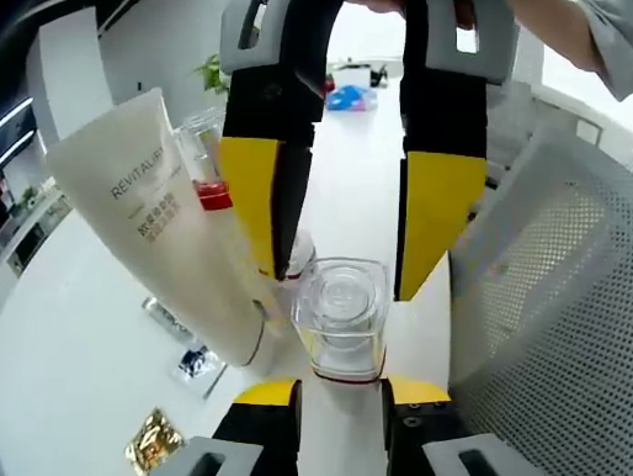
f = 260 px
Prompt: Tell me the distance between the tube located at <168, 231> and the foil sachet located at <154, 442>.
Response: 18.2 centimetres.

Prompt: Along the viewing direction, how far away is the surface at <344, 72>?
Response: 68.8 centimetres.

Prompt: Work out how far the surface at <373, 398> is from the camera's viewpoint.
Response: 14.8 centimetres.

